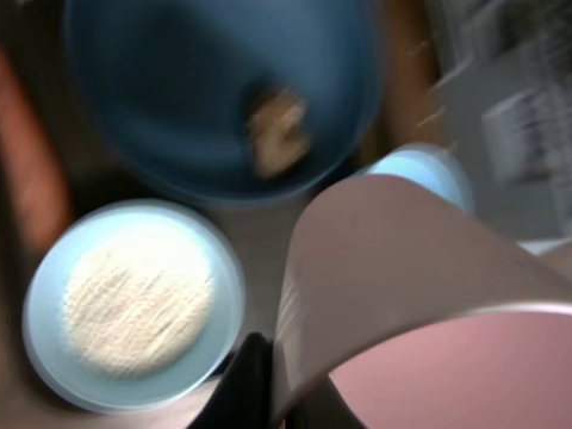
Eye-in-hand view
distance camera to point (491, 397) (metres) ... 0.107
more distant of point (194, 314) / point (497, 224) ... point (497, 224)
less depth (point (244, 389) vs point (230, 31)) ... point (244, 389)
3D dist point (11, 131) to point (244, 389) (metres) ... 0.243
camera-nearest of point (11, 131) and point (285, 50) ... point (11, 131)
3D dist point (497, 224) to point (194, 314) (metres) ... 0.255
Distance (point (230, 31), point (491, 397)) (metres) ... 0.283
